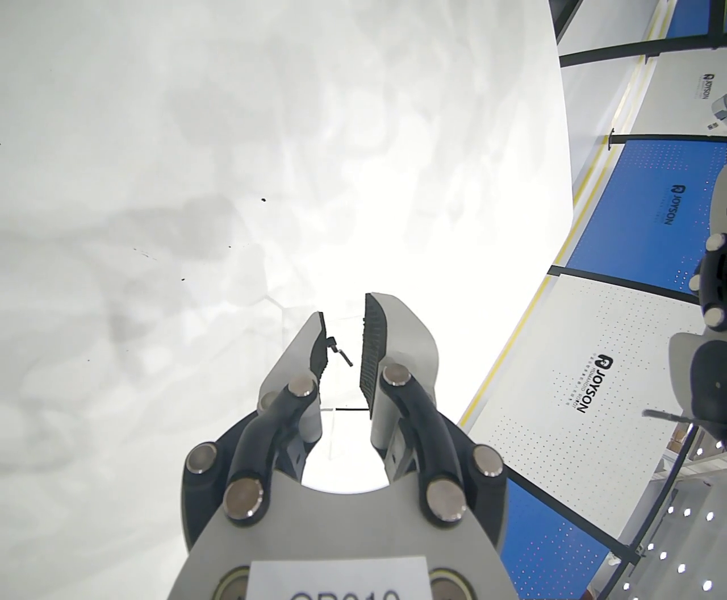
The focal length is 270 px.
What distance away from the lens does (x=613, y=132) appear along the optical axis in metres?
1.73

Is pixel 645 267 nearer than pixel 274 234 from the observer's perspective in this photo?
No

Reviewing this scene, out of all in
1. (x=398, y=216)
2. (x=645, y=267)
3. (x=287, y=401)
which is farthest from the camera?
(x=645, y=267)

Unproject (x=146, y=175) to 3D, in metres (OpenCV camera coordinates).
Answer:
(-0.091, -0.056, 0.118)

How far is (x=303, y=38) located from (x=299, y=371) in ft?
0.54

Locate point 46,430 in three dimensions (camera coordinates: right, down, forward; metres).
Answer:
(-0.148, 0.062, 0.125)

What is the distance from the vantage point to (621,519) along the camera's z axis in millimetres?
1176

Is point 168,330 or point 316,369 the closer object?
point 316,369

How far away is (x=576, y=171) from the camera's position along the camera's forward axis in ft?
5.46

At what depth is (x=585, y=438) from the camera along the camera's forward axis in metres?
1.32

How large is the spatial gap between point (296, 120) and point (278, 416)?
0.15 metres

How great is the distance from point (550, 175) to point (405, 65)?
0.28m

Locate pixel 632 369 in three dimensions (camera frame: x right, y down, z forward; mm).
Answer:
(1381, 330, 1281)

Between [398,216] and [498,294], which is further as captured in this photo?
[498,294]

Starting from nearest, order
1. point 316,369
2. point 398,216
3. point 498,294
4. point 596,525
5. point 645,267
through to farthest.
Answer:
point 316,369 → point 398,216 → point 498,294 → point 596,525 → point 645,267

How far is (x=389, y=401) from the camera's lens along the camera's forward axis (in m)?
0.08

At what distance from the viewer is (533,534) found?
1362 millimetres

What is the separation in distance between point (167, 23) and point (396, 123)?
134 millimetres

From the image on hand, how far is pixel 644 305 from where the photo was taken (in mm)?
1326

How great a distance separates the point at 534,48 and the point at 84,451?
0.46 meters

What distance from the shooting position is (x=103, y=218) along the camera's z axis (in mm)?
114

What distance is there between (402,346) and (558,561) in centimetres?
199.4

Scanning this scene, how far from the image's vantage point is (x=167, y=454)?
0.554 feet
